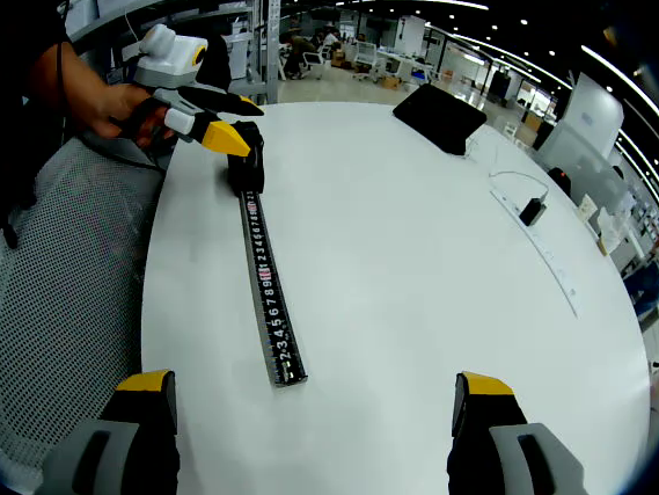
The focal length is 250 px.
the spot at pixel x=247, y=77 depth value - 38.3 in
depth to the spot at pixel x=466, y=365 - 7.6 in
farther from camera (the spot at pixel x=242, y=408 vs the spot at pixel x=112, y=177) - The spot at pixel x=112, y=177
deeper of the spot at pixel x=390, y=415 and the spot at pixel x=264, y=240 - The spot at pixel x=264, y=240
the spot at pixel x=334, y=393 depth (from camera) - 6.7 in
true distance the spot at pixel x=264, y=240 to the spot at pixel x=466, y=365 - 9.6 in
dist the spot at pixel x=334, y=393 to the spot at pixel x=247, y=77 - 52.5 in
